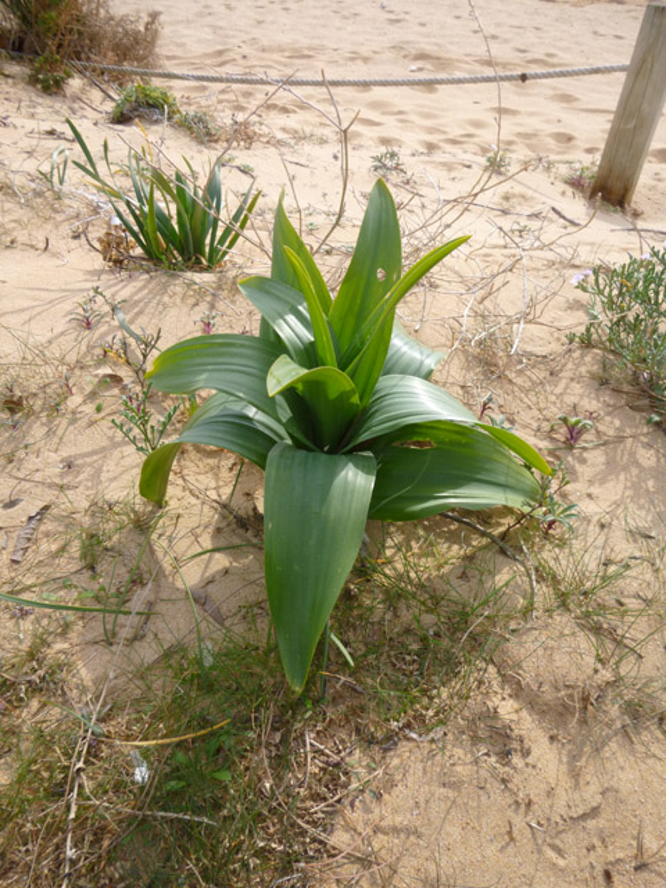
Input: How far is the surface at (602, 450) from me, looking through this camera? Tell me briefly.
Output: The depth of the surface at (602, 450) is 1156 mm.
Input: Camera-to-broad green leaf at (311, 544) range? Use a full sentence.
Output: Along the camera's viewing axis, the broad green leaf at (311, 544) is 776 mm out.
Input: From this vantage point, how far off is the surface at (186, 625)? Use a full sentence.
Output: The z-distance from the camera to the surface at (186, 625) is 904 mm.
